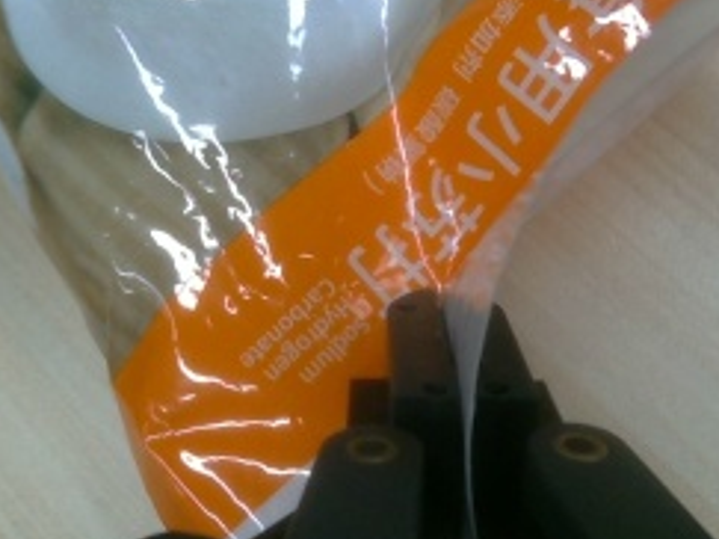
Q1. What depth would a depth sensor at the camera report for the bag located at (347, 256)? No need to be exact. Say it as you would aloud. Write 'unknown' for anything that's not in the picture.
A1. Ten centimetres.

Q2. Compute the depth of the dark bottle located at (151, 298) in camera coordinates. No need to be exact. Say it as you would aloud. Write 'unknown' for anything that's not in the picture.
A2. unknown

